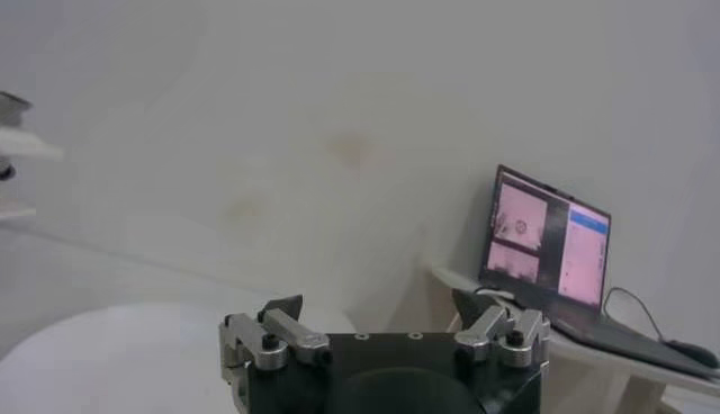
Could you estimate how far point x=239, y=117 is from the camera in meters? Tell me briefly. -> Depth: 0.664 meters.
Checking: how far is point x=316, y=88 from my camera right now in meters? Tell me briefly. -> That's 0.691 meters.
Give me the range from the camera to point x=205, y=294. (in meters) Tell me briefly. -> About 0.618 meters from the camera.
